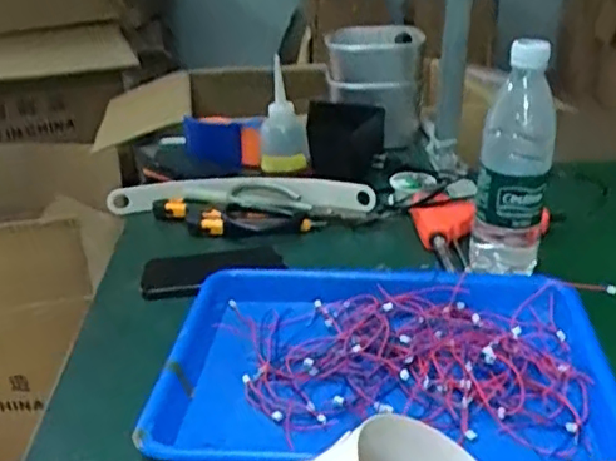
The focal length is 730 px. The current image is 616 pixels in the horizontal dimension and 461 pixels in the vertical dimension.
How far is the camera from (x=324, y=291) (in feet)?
2.188

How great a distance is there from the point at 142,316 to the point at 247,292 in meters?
0.116

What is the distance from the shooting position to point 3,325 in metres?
1.337

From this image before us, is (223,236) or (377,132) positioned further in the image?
(377,132)

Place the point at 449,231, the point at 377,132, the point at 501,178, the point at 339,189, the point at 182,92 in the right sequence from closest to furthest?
the point at 501,178
the point at 449,231
the point at 339,189
the point at 377,132
the point at 182,92

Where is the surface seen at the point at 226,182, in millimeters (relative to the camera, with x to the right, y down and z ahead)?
(-98, -58, 877)

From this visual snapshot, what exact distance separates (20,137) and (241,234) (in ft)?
3.432

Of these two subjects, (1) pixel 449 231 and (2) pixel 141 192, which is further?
(2) pixel 141 192

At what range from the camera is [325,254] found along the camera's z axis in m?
0.798

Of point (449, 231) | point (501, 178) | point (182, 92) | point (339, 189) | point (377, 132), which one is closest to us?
point (501, 178)

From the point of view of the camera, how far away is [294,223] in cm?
82.1

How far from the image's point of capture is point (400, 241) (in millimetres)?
790

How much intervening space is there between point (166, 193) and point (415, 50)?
400mm

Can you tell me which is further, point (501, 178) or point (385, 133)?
point (385, 133)

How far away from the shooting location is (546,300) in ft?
2.138

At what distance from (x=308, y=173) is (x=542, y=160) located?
321mm

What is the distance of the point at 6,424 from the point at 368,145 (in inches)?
37.71

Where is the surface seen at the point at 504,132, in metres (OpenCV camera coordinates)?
(0.174, -0.087, 0.640)

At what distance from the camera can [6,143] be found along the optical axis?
1596 mm

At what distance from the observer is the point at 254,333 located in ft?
2.029

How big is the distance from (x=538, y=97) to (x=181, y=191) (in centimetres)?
42.8

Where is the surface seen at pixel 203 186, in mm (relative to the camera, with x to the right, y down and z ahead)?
(-125, -53, 871)

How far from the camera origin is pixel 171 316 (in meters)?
0.719
